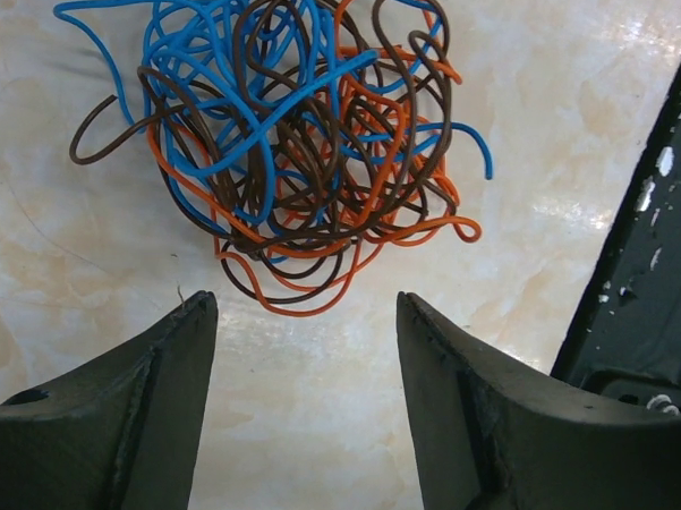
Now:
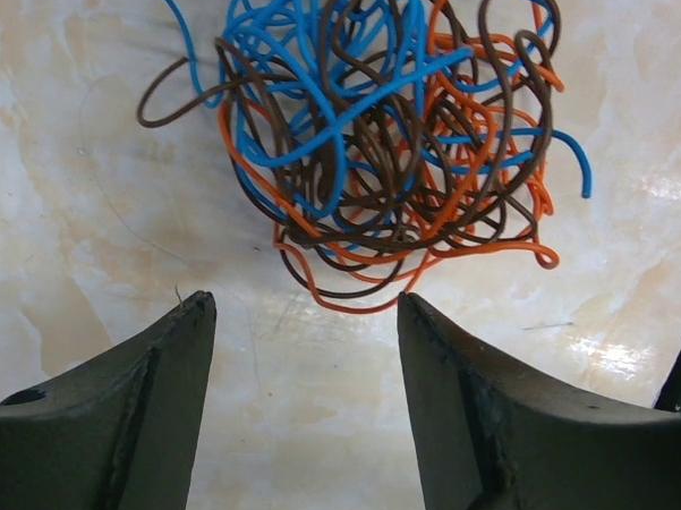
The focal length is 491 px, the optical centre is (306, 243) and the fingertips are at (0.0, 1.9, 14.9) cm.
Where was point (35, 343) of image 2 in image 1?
out of view
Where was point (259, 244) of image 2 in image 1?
[178, 250]
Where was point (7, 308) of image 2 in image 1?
out of view
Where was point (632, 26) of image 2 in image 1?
[514, 62]
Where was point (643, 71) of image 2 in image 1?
[523, 103]
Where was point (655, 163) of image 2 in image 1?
[534, 182]
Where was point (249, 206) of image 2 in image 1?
[168, 214]
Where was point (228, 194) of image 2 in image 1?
[145, 200]
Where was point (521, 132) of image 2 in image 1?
[425, 127]
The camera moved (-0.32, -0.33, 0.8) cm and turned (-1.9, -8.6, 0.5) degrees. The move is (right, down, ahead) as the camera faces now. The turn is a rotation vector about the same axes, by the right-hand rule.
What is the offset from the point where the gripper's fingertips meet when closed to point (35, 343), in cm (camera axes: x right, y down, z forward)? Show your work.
Same point in image 1: out of view, so can't triangulate
Depth by eye ≈ 18.6 cm
Right of the camera = (x - centre x) × depth / focal length = (35 - 306) × 18.6 / 491 = -10.3 cm
Down from the camera = (y - centre y) × depth / focal length = (343 - 243) × 18.6 / 491 = 3.8 cm
From the fingertips = (right, down, depth) - fingertips = (-10.3, 3.8, 18.6) - (0.0, 1.9, 14.9) = (-10.3, 1.9, 3.7) cm
Between the fingers? no
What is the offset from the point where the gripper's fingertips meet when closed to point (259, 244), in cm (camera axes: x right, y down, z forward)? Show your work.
Same point in image 1: (178, 250)
Lens distortion: small, but the parallax is too slight for a reliable depth
Depth by eye ≈ 17.8 cm
Right of the camera = (x - centre x) × depth / focal length = (259 - 306) × 17.8 / 491 = -1.7 cm
Down from the camera = (y - centre y) × depth / focal length = (244 - 243) × 17.8 / 491 = 0.0 cm
From the fingertips = (right, down, depth) - fingertips = (-1.7, 0.0, 17.8) - (0.0, 1.9, 14.9) = (-1.7, -1.9, 2.9) cm
Between the fingers? no
